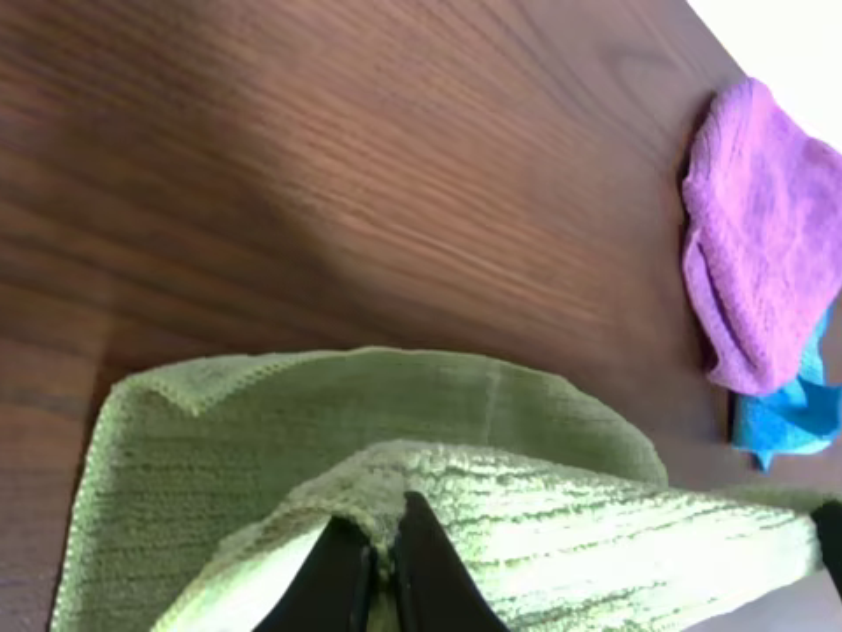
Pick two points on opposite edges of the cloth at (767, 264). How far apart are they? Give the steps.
True span ≈ 24.8 cm
Endpoints: (767, 88), (767, 392)
Span in the image = 392 - 88 = 304 px
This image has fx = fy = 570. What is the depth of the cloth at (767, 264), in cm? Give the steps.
Depth = focal length · true span / span in the image = 570 · 24.8 / 304 = 46.5 cm
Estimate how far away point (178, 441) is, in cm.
16.6
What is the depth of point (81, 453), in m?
0.150
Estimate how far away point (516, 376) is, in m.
0.253
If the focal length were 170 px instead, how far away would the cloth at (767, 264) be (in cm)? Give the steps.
Depth = focal length · true span / span in the image = 170 · 24.8 / 304 = 13.9 cm
